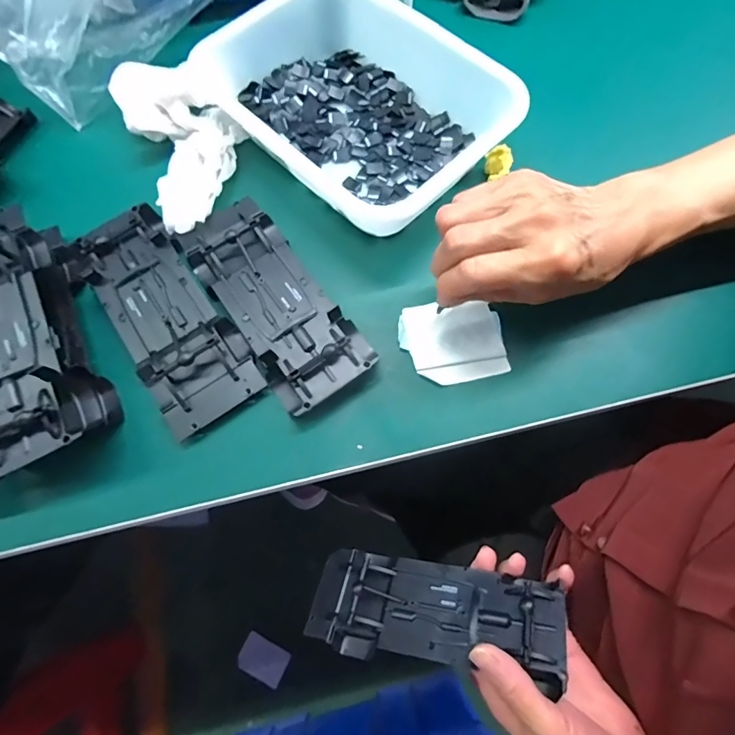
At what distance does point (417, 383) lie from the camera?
12.87 inches

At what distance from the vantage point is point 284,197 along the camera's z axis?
38.6cm

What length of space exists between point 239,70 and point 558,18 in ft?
1.32

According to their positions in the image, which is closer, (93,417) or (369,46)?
(93,417)

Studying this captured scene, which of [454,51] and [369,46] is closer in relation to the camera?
[454,51]

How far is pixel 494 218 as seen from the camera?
26.1cm

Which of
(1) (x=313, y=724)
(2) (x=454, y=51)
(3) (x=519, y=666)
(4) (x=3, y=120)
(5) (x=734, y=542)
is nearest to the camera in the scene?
(5) (x=734, y=542)

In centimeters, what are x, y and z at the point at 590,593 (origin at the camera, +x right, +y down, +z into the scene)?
(17.6, 17.9, 34.3)

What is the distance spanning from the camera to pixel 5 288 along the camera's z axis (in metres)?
0.30

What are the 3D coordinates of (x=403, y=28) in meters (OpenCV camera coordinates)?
(0.032, -0.301, 0.386)

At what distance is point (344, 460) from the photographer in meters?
0.31

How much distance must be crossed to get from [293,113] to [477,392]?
31.0 centimetres

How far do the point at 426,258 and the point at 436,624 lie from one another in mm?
279

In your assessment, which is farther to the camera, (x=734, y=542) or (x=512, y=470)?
(x=512, y=470)

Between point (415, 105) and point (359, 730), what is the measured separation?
2.938 feet

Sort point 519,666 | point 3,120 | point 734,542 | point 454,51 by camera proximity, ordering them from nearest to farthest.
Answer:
point 734,542 < point 519,666 < point 454,51 < point 3,120

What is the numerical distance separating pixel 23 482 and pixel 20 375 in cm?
7.9

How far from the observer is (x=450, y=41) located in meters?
0.36

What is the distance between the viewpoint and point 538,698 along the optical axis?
0.878 ft

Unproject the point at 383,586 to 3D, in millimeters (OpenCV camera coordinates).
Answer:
(13, 176, 349)

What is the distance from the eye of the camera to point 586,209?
0.27 m

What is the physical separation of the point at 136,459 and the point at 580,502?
0.37 m

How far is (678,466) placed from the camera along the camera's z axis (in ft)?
1.17
